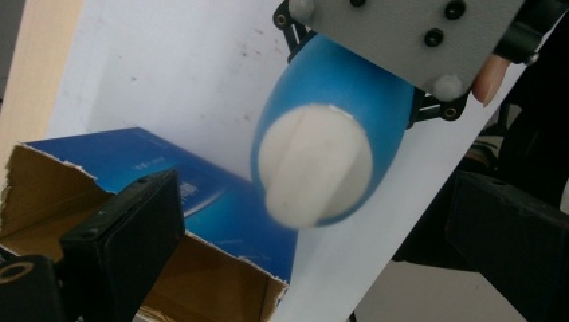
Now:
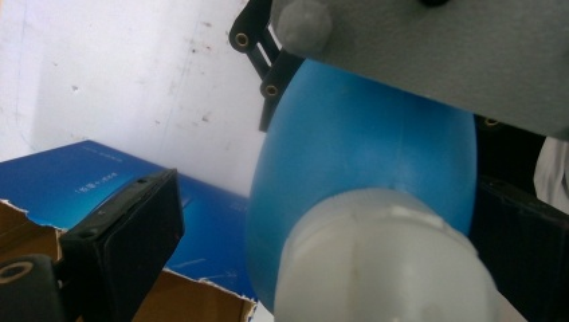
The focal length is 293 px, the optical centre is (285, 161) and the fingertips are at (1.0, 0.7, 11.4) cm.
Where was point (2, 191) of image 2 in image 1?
[72, 158]
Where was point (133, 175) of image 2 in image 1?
[177, 161]
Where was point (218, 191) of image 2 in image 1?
[249, 185]
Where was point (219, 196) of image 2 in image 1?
[251, 190]
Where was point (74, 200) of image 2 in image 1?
[131, 175]
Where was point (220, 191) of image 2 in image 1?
[252, 185]
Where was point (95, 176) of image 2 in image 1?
[147, 158]
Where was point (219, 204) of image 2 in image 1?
[252, 196]
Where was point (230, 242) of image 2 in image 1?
[263, 230]
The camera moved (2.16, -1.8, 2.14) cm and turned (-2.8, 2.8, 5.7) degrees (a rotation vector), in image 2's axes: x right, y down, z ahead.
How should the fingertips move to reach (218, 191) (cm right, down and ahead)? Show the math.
In image 1: (249, 185)
Lens distortion: small, but the parallax is too slight for a reliable depth
Depth by eye ≈ 35.2 cm
Right of the camera = (x - centre x) * depth / focal length = (218 - 285) * 35.2 / 293 = -8.0 cm
Down from the camera = (y - centre y) * depth / focal length = (191 - 161) * 35.2 / 293 = 3.6 cm
From the fingertips = (right, down, depth) - fingertips = (-8.0, 3.6, 35.2) - (1.0, 0.7, 11.4) = (-9.0, 2.9, 23.8) cm
Is that point where the fingertips would close? no
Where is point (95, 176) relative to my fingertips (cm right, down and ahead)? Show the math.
In image 1: (147, 158)
Lens distortion: small
Corrected for the turn = (147, 158) rotated by (2.8, -2.8, -5.7) degrees = (129, 158)
Shift in x = 129 - 95 = 34 px
Pixels from centre = 129 - 285 = -156 px
Depth = (focal length * move right - pixels from centre * move ahead) / shift = (293 * 2.16 - (-156) * 2.14) / 34 = (632.88 - (-333.84)) / 34 = 966.72 / 34 = 28.4 cm
Right of the camera ≈ -18.6 cm
Down from the camera ≈ 1.5 cm
From the fingertips = (right, down, depth) - fingertips = (-18.6, 1.5, 28.4) - (1.0, 0.7, 11.4) = (-19.6, 0.8, 17.0) cm
Is that point where the fingertips would close? no
